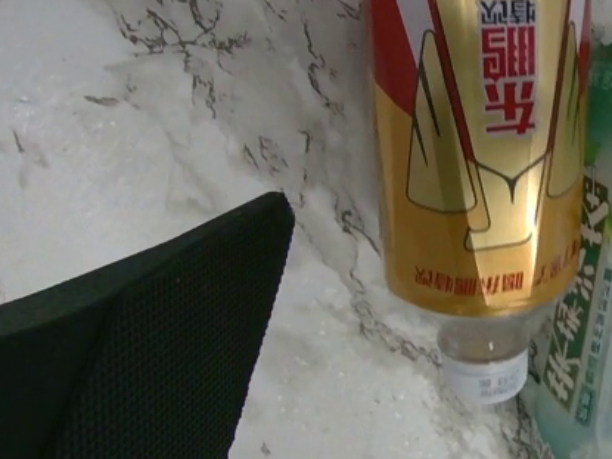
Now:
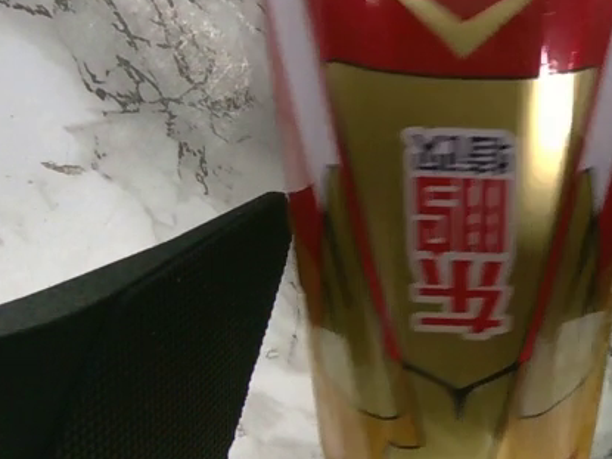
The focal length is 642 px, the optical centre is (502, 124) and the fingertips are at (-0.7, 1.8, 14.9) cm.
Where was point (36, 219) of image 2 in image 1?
[77, 144]
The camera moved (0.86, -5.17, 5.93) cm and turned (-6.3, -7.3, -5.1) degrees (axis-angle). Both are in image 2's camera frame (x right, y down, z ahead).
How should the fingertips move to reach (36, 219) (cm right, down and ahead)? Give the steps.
Match in image 1: (77, 144)
Lens distortion: small
Corrected for the turn = (77, 144) rotated by (6.3, 7.3, 5.1) degrees = (187, 42)
Disparity in y = 42 - 219 = -177 px
Pixels from centre = 42 - 124 = -82 px
Depth = (focal length * move down - pixels from centre * move ahead) / disparity = (642 * (-5.17) - (-82) * 5.93) / (-177) = (-3319.14 - (-486.26)) / (-177) = -2832.88 / (-177) = 16.0 cm
Right of the camera: about -11.8 cm
Down from the camera: about 2.4 cm
Offset = (right, down, depth) - fingertips = (-11.8, 2.4, 16.0) - (-0.7, 1.8, 14.9) = (-11.1, 0.6, 1.1) cm
Is that point where the fingertips would close? no
